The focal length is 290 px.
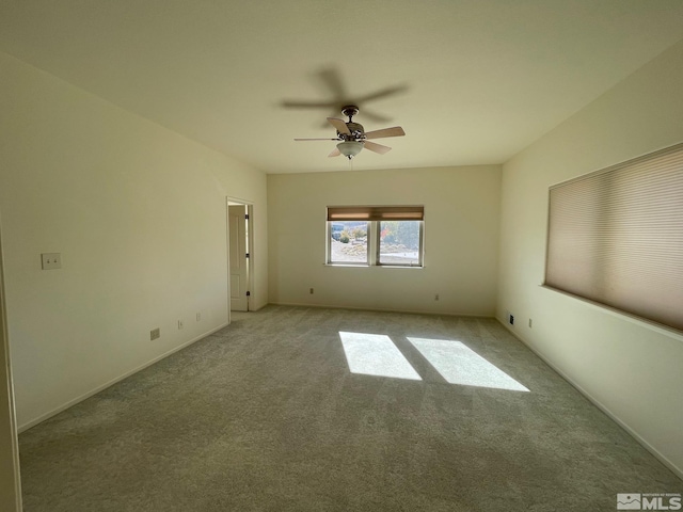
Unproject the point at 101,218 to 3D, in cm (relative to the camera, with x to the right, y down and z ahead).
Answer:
(-216, -34, 261)

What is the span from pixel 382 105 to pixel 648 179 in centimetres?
205

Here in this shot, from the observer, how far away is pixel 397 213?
5.25 meters

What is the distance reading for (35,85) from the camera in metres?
2.10

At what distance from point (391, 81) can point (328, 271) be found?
12.4ft

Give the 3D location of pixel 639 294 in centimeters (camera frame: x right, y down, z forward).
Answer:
(216, 28, 210)

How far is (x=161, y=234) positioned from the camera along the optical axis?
3.26m

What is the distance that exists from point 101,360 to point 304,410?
194 cm

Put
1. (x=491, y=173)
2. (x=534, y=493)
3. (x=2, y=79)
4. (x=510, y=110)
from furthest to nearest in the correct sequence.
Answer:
1. (x=491, y=173)
2. (x=510, y=110)
3. (x=2, y=79)
4. (x=534, y=493)

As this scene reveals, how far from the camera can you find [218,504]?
4.98 ft

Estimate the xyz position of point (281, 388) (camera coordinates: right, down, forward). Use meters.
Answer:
(-0.55, 1.21, 2.64)

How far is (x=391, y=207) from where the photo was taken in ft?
17.3

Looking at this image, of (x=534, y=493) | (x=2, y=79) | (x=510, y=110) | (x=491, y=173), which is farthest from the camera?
(x=491, y=173)

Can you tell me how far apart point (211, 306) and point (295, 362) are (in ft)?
5.62

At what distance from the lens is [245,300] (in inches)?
209

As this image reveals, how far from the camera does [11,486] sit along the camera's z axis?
93 centimetres

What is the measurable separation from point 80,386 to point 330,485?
232cm

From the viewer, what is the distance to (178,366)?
3.11 m

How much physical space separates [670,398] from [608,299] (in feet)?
2.77

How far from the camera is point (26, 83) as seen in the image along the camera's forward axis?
205 centimetres

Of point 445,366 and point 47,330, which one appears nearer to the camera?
point 47,330
